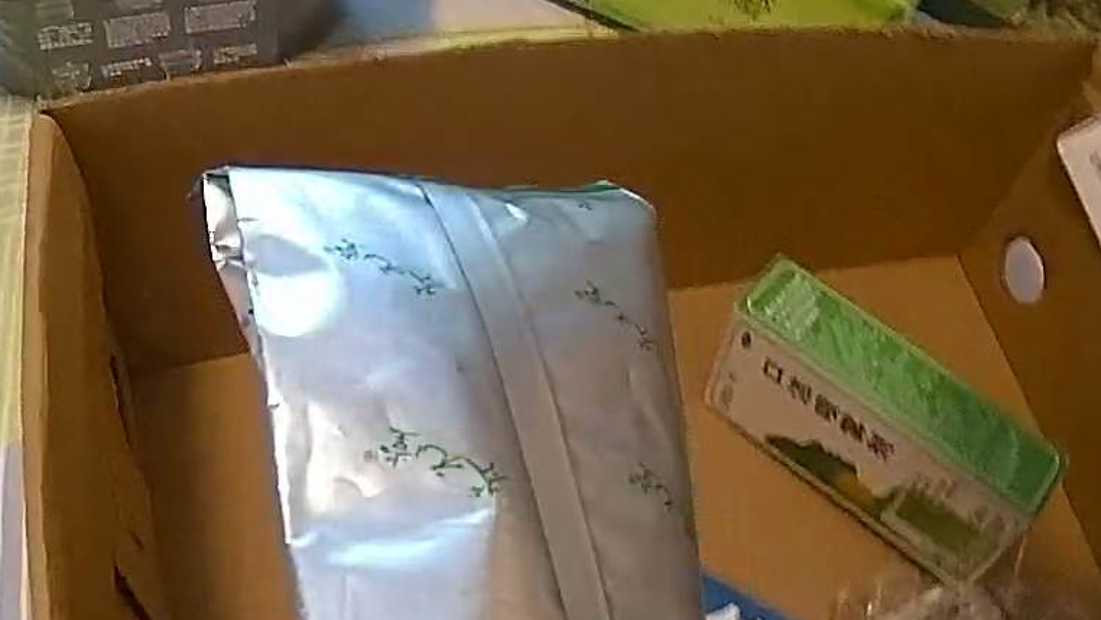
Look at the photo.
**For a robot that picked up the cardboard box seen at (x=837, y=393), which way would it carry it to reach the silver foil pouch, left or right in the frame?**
left

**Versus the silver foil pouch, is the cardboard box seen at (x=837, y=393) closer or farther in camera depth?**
farther

